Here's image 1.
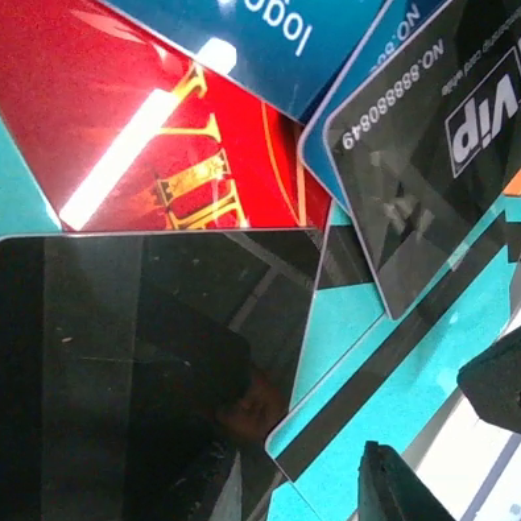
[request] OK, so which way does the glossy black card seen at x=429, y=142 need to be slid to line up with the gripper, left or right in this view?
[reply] left
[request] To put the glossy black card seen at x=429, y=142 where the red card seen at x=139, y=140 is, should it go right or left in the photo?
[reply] left
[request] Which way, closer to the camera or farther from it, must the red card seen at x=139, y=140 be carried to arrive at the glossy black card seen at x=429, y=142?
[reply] farther
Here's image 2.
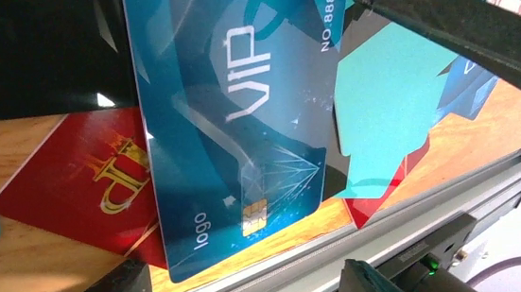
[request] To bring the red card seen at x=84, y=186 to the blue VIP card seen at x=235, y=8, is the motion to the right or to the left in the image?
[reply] right
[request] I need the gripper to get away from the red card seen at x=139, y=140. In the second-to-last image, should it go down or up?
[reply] down
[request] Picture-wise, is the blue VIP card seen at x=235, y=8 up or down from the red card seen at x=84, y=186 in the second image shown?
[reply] up
